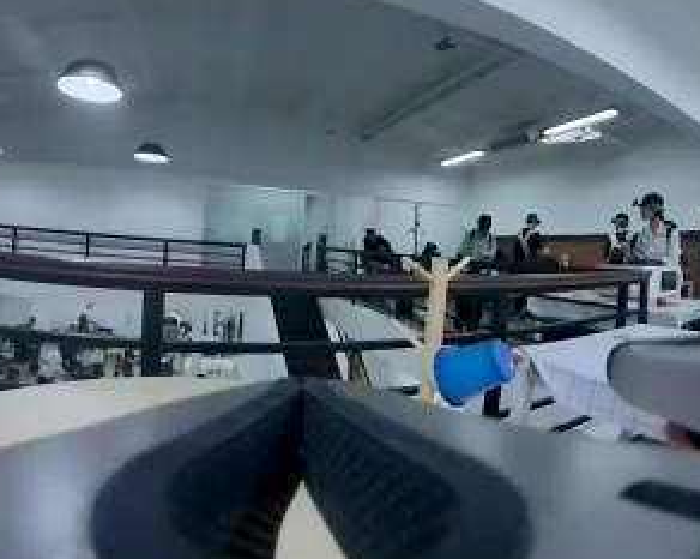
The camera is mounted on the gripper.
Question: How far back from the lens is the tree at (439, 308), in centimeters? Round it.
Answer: Approximately 46 cm.

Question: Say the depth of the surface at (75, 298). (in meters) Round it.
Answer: It's 5.05 m away.

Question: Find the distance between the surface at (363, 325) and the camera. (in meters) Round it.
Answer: The camera is 5.65 m from the surface at (363, 325).

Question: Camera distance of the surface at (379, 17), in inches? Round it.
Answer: The camera is 126 in from the surface at (379, 17).

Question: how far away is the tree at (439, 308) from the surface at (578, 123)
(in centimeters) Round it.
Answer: My estimate is 559 cm.

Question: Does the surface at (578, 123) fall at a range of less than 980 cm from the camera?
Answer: yes

